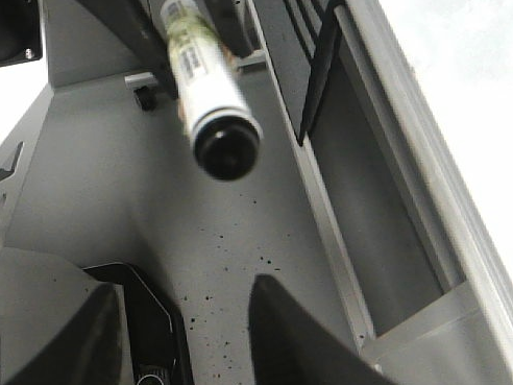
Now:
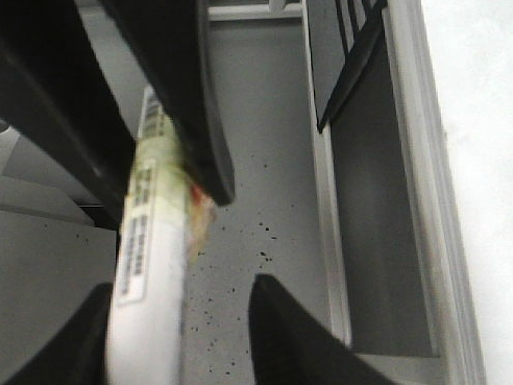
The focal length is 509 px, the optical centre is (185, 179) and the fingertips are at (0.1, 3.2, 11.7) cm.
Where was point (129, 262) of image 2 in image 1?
[188, 65]
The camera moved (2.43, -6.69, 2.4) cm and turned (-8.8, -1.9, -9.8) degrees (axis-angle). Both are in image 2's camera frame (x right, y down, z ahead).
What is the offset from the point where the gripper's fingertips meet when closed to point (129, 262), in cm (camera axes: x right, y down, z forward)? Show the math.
Same point in image 1: (188, 65)
Lens distortion: small
Without the rotation = (188, 65) rotated by (8.8, 1.9, 9.8) degrees = (233, -17)
Parallax in y = -17 - 262 = -279 px
Pixels from centre = -17 - 179 = -196 px
Depth = (focal length · move down - pixels from centre · move ahead) / parallax = (509 · (-6.69) - (-196) · 2.4) / (-279) = (-3405.21 - (-470.4)) / (-279) = -2934.81 / (-279) = 10.5 cm
Right of the camera = (x - centre x) · depth / focal length = (129 - 185) · 10.5 / 509 = -1.2 cm
Down from the camera = (y - centre y) · depth / focal length = (262 - 179) · 10.5 / 509 = 1.7 cm
From the fingertips = (right, down, depth) - fingertips = (-1.2, 1.7, 10.5) - (0.1, 3.2, 11.7) = (-1.3, -1.5, -1.2) cm
Between the fingers? no
